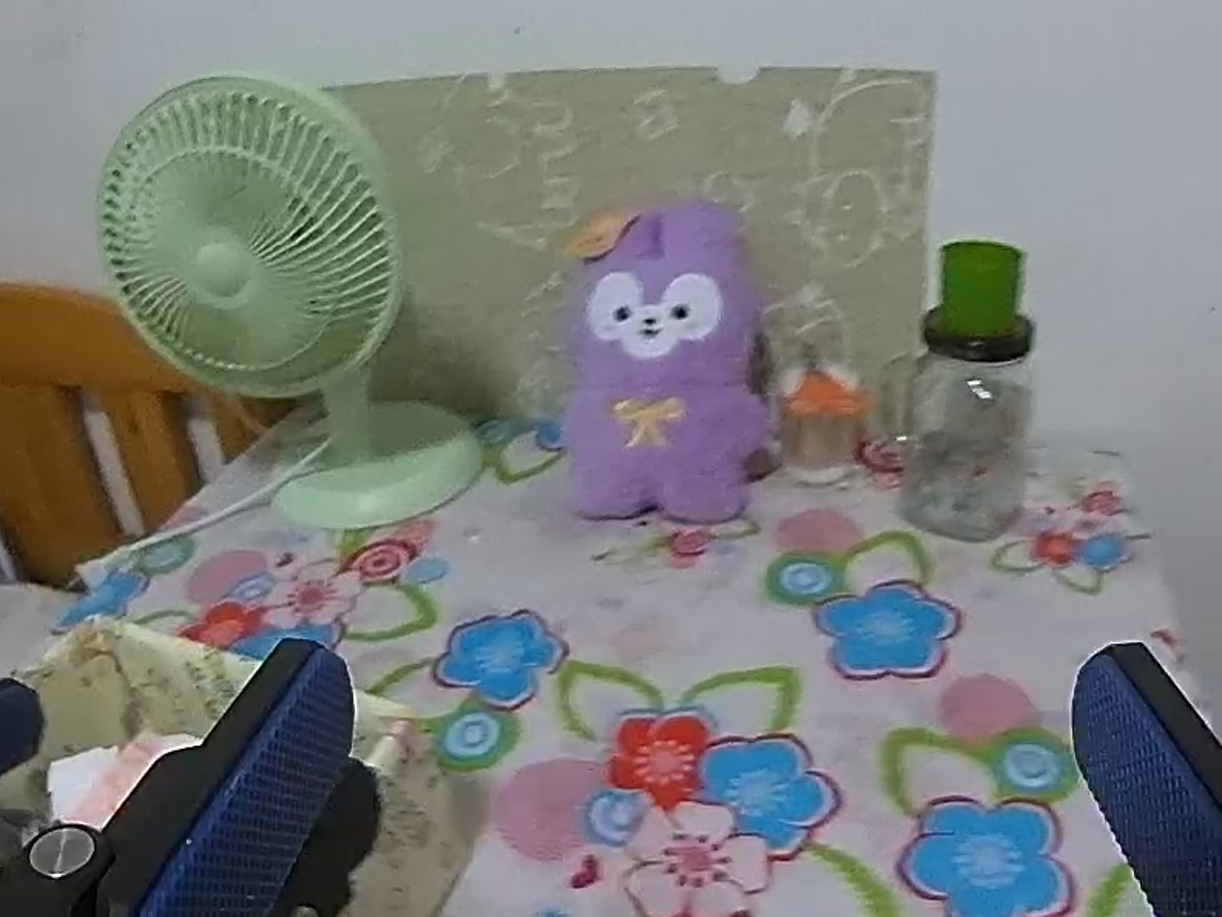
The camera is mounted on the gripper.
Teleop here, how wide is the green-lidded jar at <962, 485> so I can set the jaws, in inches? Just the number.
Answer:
3.0
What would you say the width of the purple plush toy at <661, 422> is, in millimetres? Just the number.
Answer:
120
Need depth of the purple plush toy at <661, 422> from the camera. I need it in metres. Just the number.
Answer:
0.620
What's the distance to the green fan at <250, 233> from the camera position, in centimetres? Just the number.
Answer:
50.5
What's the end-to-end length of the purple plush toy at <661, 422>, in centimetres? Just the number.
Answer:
22.0
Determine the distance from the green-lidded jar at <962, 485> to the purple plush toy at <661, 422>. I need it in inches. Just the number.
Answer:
7.8
